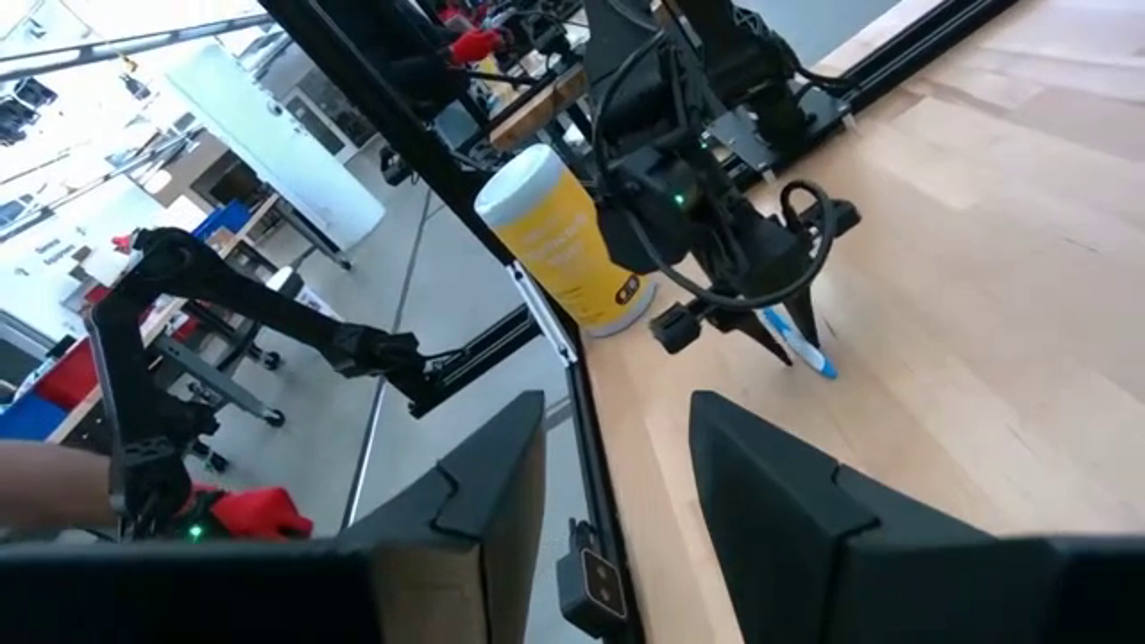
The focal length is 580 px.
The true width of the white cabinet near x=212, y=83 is 60 centimetres.
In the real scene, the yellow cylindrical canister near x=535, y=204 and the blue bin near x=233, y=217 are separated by 550 centimetres, point to point.
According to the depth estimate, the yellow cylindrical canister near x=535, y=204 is 60 centimetres from the camera.
